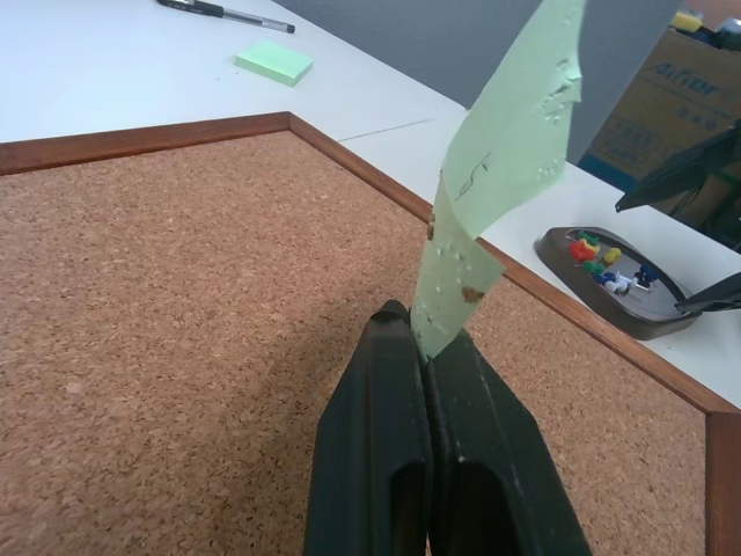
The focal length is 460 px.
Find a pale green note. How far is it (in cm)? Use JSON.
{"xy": [269, 58], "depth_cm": 41.2}
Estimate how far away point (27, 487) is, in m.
0.094
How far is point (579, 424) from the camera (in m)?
0.166
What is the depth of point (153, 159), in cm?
20.4
